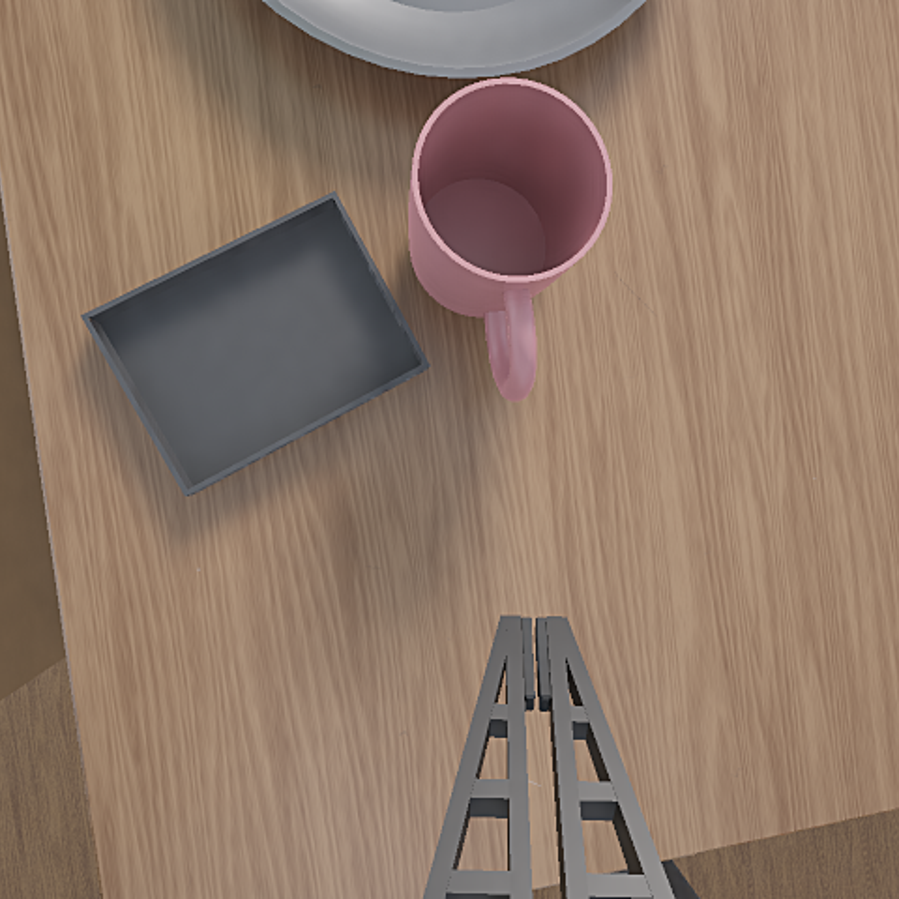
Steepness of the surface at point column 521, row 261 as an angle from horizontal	0 degrees
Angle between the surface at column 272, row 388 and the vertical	90 degrees
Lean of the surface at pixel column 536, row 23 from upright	66 degrees
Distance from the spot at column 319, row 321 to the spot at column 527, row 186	0.11 m
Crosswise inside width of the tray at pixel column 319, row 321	0.08 m
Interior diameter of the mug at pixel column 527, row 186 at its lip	0.07 m
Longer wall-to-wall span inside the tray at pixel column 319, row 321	0.11 m
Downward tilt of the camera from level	84 degrees
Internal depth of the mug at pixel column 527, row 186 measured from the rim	0.08 m
